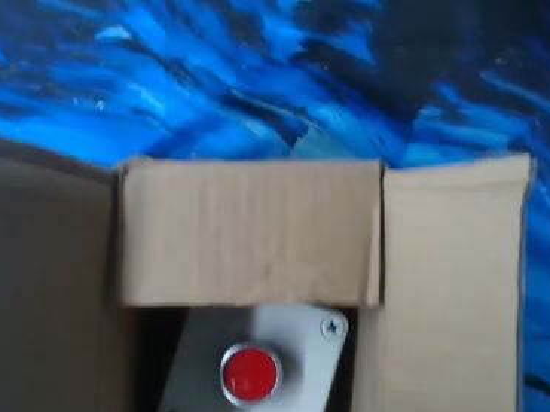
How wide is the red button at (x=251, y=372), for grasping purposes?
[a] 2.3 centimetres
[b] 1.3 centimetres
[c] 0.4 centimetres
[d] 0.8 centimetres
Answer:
a
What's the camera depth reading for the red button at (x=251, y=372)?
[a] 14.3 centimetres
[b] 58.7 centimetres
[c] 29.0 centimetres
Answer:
c
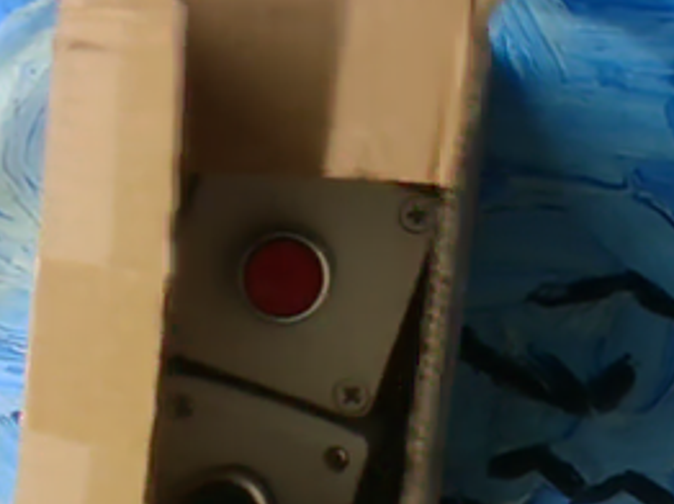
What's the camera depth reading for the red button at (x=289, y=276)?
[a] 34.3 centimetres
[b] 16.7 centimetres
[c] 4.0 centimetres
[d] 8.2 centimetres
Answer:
a
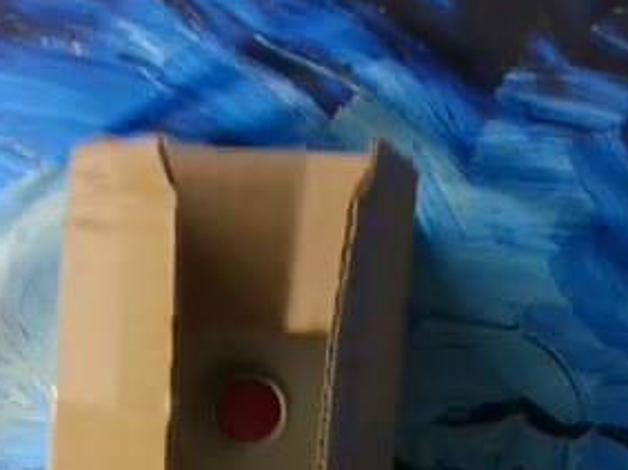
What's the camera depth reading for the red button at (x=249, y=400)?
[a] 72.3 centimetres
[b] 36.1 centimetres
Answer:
b
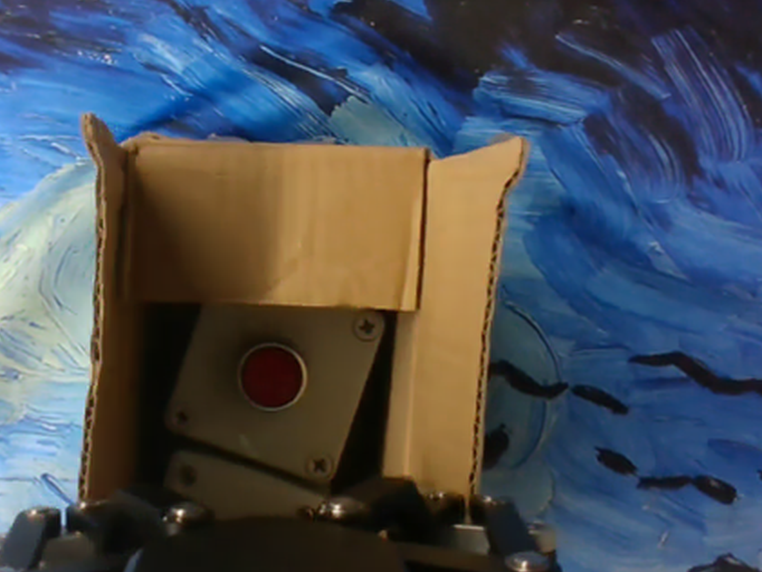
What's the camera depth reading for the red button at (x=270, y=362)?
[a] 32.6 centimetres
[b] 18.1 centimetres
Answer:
a
